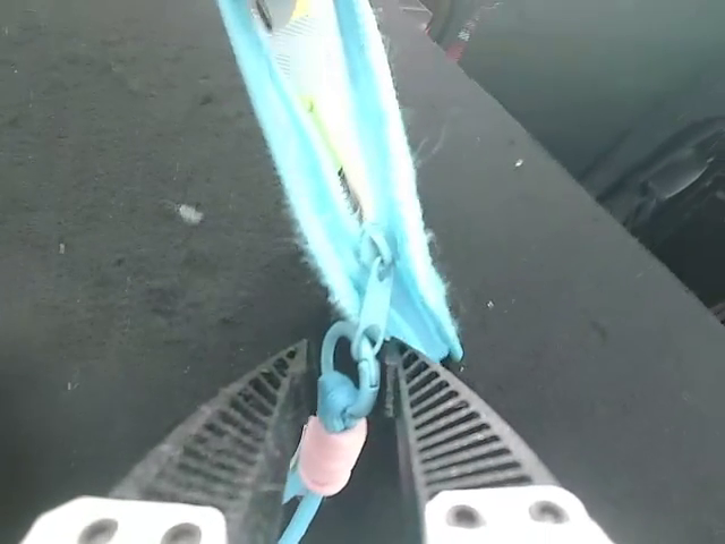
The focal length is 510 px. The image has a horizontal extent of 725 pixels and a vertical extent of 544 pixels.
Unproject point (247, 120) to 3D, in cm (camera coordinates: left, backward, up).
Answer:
(7.0, -33.6, 9.6)

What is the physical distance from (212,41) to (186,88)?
6.1 centimetres

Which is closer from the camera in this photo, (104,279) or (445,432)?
(445,432)

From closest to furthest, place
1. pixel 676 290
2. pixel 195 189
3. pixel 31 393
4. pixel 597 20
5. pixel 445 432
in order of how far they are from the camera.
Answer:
pixel 445 432 < pixel 31 393 < pixel 195 189 < pixel 676 290 < pixel 597 20

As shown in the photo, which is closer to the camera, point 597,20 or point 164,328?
point 164,328

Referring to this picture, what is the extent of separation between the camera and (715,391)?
342mm

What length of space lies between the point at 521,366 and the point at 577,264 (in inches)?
4.38

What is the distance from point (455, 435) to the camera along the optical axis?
0.315 feet

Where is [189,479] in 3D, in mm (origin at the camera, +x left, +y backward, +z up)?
(27, -85, -35)

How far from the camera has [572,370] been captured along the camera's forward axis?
309 mm

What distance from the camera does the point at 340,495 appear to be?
8.75 inches

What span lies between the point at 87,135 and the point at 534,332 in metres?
0.282

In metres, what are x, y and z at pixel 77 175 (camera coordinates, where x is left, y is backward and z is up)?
(0.144, -0.267, 0.048)

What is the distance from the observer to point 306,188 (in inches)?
6.07

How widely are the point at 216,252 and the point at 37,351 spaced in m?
0.093

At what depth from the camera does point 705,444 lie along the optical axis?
31.2 cm

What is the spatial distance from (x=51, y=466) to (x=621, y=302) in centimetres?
34.7

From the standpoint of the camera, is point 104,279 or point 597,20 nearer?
point 104,279

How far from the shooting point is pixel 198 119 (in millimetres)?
321

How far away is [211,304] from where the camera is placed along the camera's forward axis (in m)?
0.252

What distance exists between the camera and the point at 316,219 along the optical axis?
156 mm

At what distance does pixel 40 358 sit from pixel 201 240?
0.302 ft

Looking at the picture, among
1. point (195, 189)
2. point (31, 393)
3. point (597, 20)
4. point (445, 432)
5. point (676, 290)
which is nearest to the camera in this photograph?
point (445, 432)
